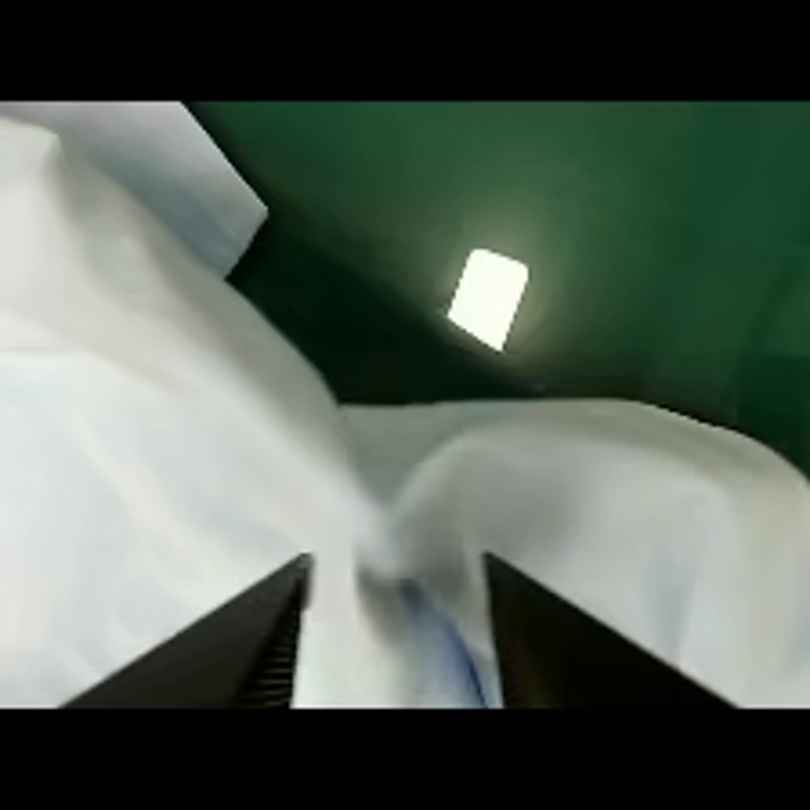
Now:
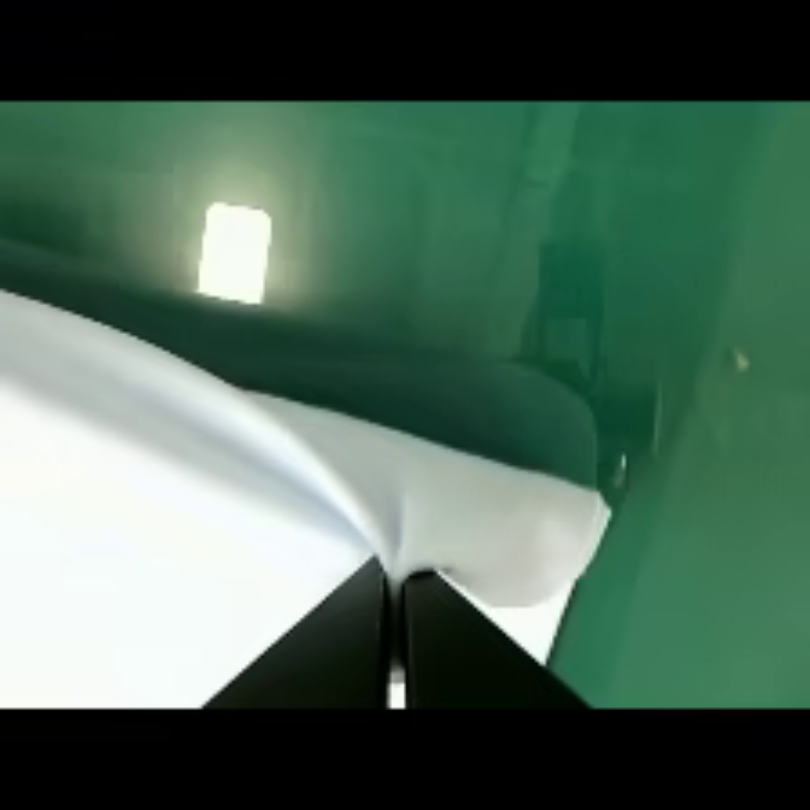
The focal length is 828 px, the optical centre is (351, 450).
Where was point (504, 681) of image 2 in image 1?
on the gripper
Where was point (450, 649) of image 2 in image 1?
on the gripper
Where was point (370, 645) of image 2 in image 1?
on the gripper
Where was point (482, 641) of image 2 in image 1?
on the gripper
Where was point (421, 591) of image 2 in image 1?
on the gripper
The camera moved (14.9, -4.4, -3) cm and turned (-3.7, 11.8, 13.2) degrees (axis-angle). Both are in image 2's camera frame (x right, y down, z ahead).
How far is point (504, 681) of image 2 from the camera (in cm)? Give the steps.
Same point in image 1: it moves with the camera, so can't triangulate
Depth by eye: about 11.1 cm
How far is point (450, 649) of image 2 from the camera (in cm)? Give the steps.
Same point in image 1: it moves with the camera, so can't triangulate
Depth by eye: about 12.2 cm
